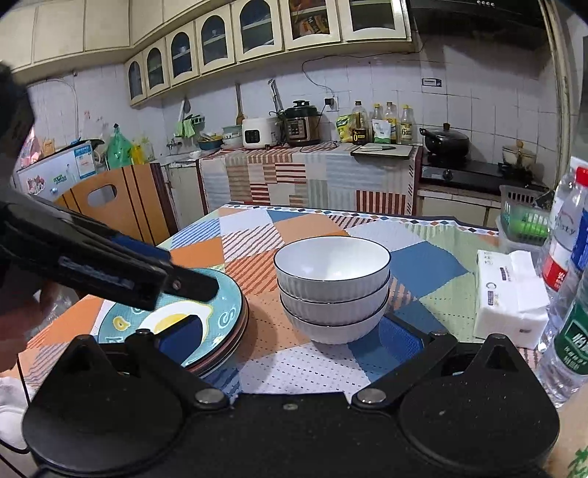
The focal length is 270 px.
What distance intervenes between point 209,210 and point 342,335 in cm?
175.6

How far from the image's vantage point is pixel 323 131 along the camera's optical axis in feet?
5.351

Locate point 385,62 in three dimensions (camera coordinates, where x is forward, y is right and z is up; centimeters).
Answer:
(122.8, 55.9, 112.6)

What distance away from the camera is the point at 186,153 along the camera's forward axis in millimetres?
2151

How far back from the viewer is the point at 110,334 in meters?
0.290

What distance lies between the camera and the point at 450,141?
3.610 ft

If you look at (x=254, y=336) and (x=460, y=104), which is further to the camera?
(x=460, y=104)

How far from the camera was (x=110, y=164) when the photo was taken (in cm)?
197.2

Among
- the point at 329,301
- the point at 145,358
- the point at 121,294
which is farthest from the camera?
the point at 329,301

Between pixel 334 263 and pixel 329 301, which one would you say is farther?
pixel 334 263

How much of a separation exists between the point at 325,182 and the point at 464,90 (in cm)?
100.0

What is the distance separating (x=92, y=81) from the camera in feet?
5.172

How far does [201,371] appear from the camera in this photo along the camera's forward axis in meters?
0.239

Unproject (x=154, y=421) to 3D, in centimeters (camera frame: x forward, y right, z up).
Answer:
(4.5, -2.8, -3.5)

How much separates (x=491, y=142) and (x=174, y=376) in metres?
1.740

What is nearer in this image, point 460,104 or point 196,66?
point 460,104

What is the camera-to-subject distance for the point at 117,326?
309 mm

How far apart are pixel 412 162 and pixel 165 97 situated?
2.187 meters

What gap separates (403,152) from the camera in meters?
1.143

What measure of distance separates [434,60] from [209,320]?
1.675 metres

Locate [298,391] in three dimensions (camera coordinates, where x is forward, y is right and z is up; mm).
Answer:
(251, 10, -135)

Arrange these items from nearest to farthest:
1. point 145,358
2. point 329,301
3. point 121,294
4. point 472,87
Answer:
point 145,358
point 121,294
point 329,301
point 472,87

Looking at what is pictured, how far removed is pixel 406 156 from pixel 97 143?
1.616 metres
